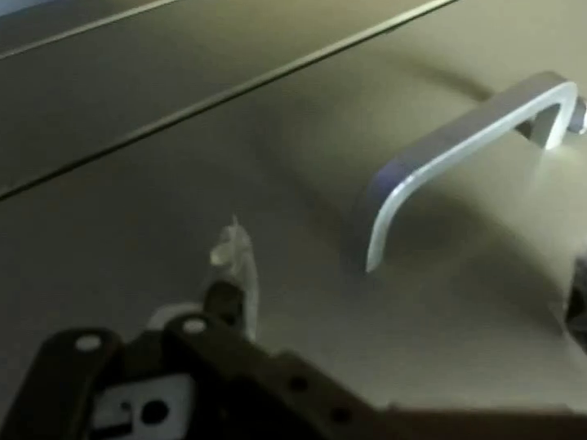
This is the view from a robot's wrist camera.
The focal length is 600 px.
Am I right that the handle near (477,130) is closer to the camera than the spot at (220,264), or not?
No
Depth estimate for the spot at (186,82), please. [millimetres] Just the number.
246
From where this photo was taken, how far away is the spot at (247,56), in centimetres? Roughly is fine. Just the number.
26
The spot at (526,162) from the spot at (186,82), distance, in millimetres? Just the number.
136
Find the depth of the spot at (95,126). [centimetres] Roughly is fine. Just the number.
23
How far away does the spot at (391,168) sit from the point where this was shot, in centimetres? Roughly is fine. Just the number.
16
